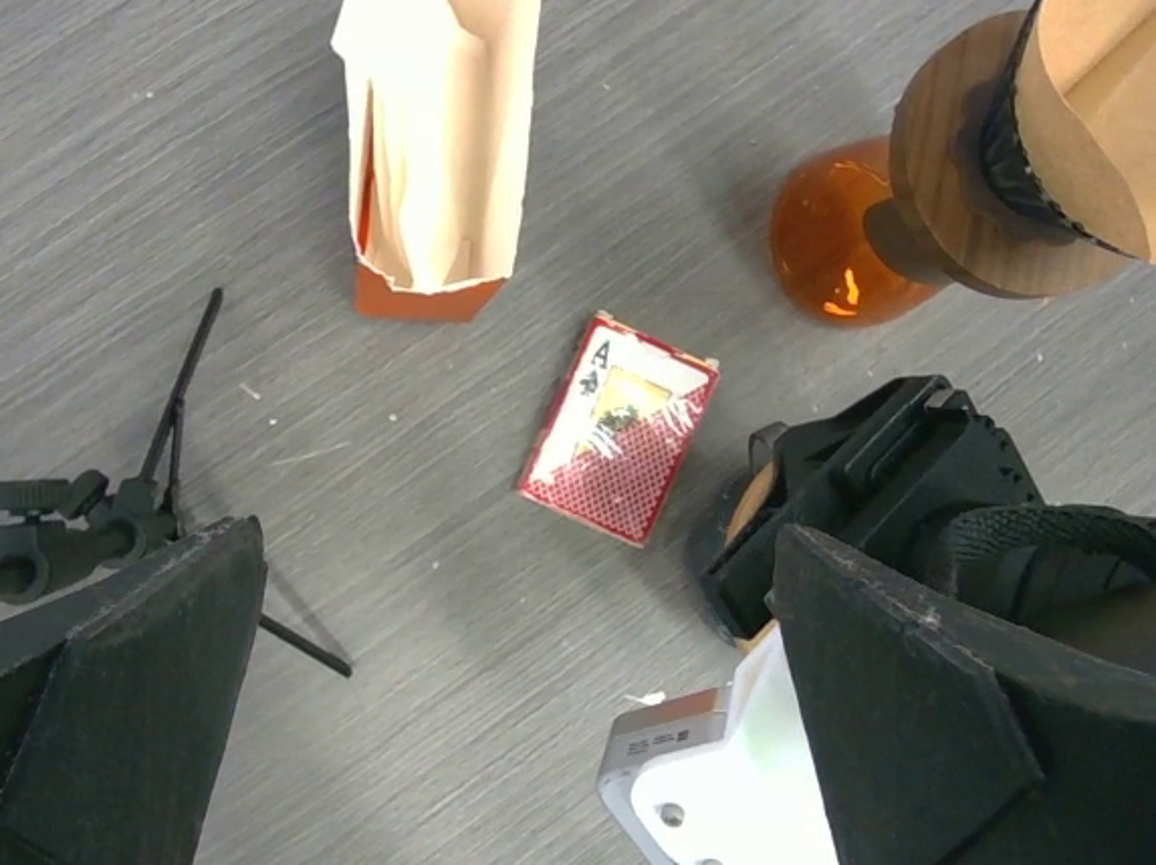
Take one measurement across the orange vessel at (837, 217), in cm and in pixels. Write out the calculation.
Physical span ≈ 8.5 cm
Opposite edges: (812, 157), (880, 321)
Span in the image = √((880 − 812)² + (321 − 157)²) = 178 px
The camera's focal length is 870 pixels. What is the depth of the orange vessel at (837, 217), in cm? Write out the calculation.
Depth = focal length × physical span / span in the image = 870 × 8.5 / 178 = 41.5 cm
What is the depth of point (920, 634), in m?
0.094
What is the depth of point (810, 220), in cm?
40.7
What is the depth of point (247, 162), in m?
0.408
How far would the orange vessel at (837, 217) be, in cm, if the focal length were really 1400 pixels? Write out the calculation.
Depth = focal length × physical span / span in the image = 1400 × 8.5 / 178 = 66.9 cm
